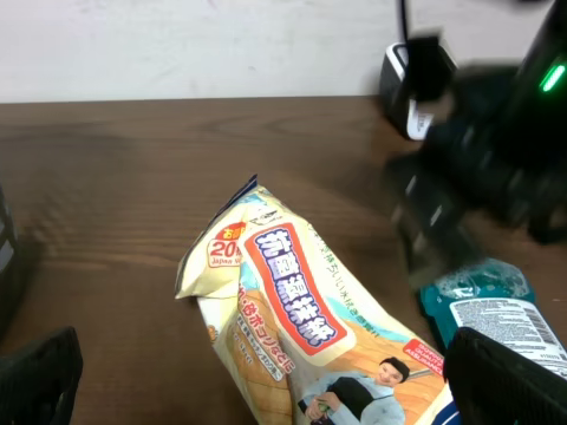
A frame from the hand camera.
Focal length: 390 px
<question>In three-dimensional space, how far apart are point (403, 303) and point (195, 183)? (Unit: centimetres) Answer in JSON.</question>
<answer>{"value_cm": 23.1}</answer>
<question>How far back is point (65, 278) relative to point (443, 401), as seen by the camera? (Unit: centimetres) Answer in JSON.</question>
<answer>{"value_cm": 8.1}</answer>
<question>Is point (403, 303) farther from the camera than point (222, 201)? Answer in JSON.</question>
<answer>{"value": false}</answer>
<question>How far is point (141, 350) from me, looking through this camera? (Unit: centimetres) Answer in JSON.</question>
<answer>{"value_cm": 24.6}</answer>
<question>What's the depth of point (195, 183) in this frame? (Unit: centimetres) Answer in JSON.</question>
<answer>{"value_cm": 39.6}</answer>
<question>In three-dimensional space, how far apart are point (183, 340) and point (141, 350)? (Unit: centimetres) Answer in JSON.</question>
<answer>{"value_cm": 2.8}</answer>
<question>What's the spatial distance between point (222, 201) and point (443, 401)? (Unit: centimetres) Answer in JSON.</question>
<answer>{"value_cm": 24.9}</answer>
